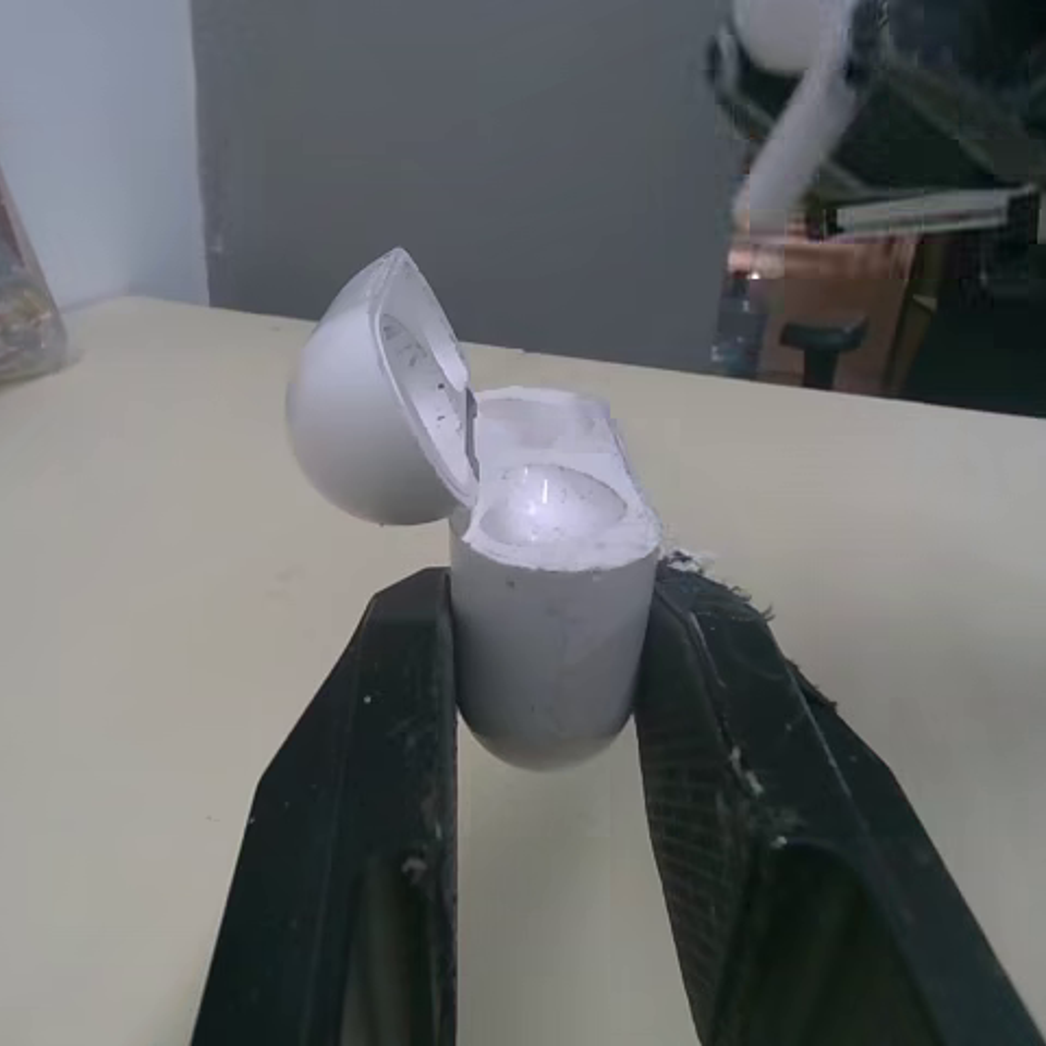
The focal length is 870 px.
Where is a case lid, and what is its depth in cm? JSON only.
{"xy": [380, 404], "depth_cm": 7.8}
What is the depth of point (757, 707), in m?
0.067
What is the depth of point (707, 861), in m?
0.067
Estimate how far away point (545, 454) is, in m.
0.091
